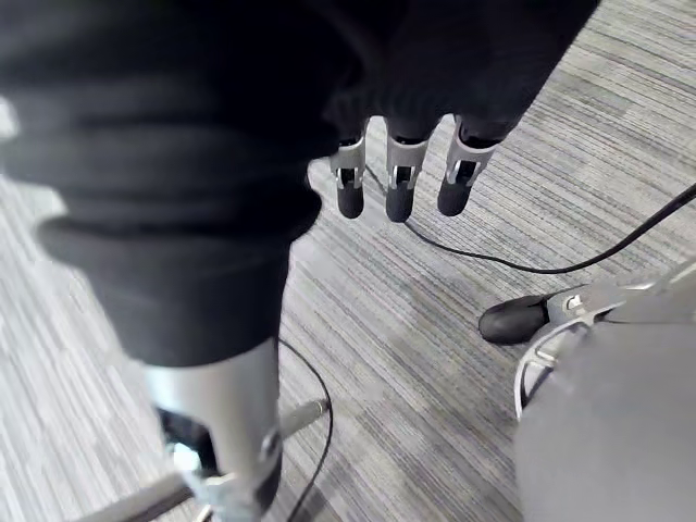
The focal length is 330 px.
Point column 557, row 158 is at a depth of 0.51 meters.
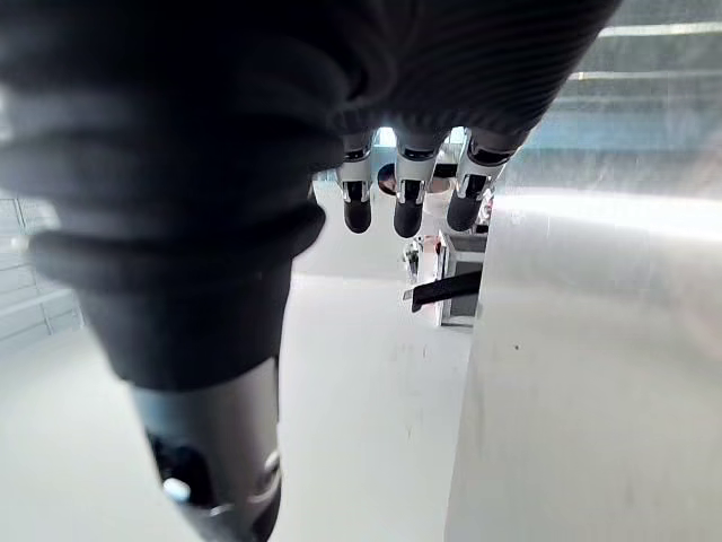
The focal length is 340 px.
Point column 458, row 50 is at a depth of 0.06 meters.
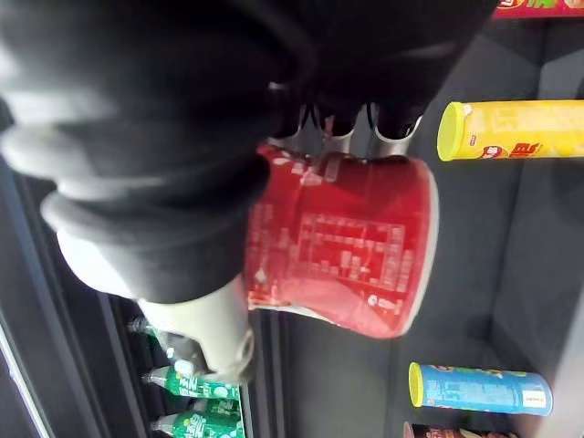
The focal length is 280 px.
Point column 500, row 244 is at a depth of 0.52 meters.
